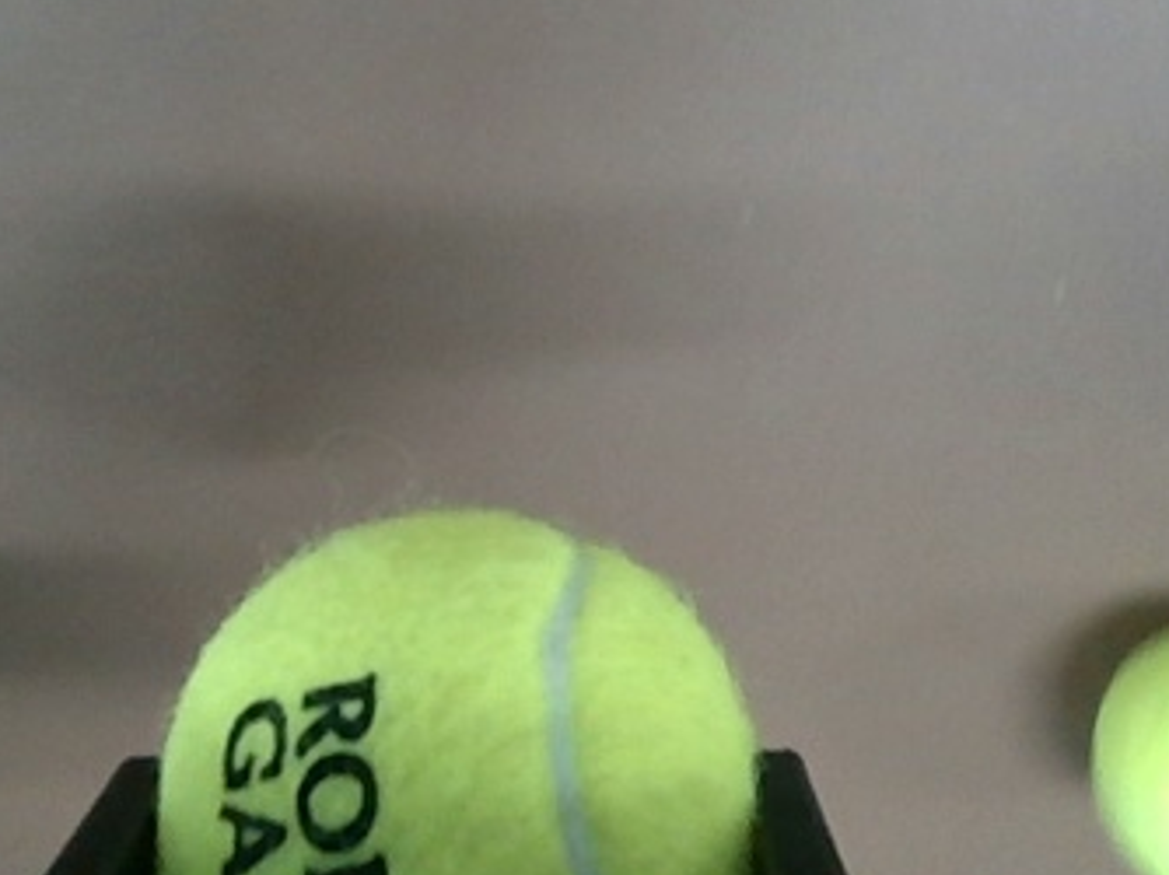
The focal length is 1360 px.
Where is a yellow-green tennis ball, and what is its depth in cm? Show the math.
Pixel: (460, 754)
Edge pixels: (162, 829), (750, 829)
Size in pixels = 750 - 162 = 588 px
Actual size: about 5.8 cm
Depth = focal length * actual size / size in pixels = 1360 * 5.8 / 588 = 13.4 cm
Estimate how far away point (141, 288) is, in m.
0.32
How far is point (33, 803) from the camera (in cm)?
38.8
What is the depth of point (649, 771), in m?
0.13
